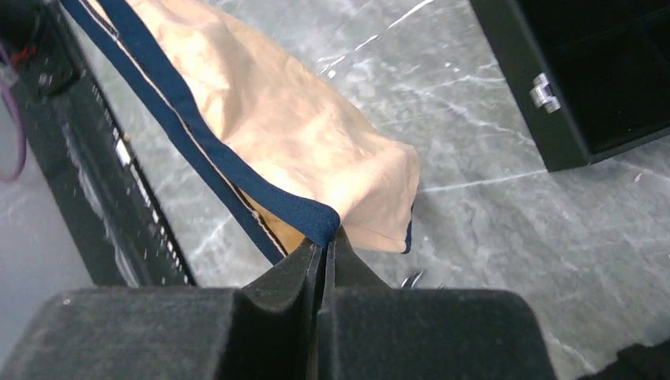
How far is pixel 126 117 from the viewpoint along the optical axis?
42.4 cm

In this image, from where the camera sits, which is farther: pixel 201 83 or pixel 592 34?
pixel 592 34

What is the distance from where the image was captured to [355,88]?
1.211ft

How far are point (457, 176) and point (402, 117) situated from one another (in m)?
0.083

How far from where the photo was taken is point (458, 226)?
346 mm

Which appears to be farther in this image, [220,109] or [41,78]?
[41,78]

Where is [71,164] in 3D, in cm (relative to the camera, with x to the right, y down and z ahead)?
(-34.3, -3.1, 43.1)

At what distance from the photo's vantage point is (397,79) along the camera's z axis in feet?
1.186

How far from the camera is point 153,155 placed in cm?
41.5

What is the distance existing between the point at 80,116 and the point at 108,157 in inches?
2.69

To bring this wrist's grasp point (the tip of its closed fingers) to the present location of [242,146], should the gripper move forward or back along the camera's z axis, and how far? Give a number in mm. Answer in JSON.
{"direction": "forward", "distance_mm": 21}

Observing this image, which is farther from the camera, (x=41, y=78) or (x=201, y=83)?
(x=41, y=78)

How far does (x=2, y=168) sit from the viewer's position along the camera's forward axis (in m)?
0.452

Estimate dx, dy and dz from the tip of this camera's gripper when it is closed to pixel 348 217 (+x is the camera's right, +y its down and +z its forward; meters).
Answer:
(0.009, -0.005, 0.009)

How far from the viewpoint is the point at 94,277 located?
419 mm

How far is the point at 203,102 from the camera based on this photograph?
0.585 ft

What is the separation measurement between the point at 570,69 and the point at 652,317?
0.240 meters

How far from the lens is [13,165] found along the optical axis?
0.449m

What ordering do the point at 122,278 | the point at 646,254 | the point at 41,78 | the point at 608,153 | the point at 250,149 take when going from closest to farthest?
the point at 250,149 → the point at 608,153 → the point at 646,254 → the point at 122,278 → the point at 41,78

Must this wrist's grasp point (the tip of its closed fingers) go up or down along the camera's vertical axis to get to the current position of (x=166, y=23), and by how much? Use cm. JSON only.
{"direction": "up", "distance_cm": 11.5}

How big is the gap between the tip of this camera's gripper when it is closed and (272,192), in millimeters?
30

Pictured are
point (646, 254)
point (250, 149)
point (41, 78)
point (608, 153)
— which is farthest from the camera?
point (41, 78)

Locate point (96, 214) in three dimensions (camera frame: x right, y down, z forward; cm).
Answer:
(-30.3, 3.2, 42.2)

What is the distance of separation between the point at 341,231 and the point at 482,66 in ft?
0.959

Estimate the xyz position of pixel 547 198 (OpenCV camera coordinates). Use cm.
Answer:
(20.0, 1.0, 33.1)

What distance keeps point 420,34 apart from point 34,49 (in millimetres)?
491

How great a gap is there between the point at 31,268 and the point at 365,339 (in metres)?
0.581
